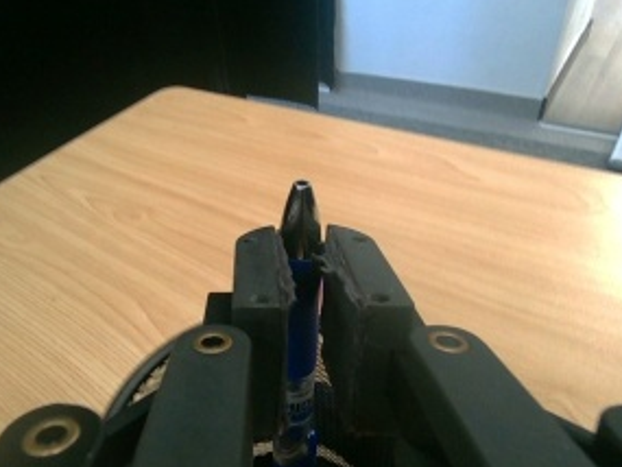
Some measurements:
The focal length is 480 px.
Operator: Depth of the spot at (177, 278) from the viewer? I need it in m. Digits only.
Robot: 0.306
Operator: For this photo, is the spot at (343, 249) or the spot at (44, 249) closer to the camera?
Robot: spot at (343, 249)
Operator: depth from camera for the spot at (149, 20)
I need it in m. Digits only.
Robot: 1.257
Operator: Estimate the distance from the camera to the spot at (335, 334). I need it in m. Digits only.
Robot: 0.087
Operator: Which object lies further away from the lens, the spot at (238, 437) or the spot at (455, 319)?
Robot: spot at (455, 319)
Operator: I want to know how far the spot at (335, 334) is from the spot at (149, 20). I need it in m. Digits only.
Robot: 1.388
